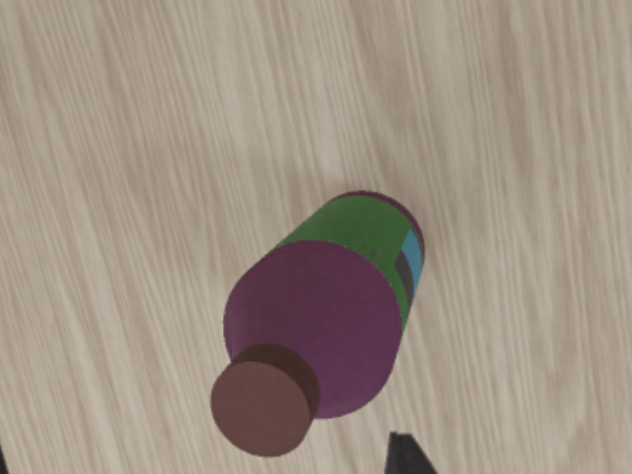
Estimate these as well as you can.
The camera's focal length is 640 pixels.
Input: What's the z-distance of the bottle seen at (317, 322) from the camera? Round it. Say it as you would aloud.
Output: Twenty centimetres.
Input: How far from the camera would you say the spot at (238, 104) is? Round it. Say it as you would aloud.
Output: Thirty-four centimetres.
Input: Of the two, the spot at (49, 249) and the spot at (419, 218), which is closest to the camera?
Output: The spot at (419, 218).
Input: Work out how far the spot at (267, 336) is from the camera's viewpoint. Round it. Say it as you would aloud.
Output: Twenty centimetres.
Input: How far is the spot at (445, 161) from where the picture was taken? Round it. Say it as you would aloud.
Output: Thirty-two centimetres.
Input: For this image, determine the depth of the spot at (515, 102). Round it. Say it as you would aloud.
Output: Thirty-one centimetres.
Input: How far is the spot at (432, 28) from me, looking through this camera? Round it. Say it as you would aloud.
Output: Thirty-one centimetres.
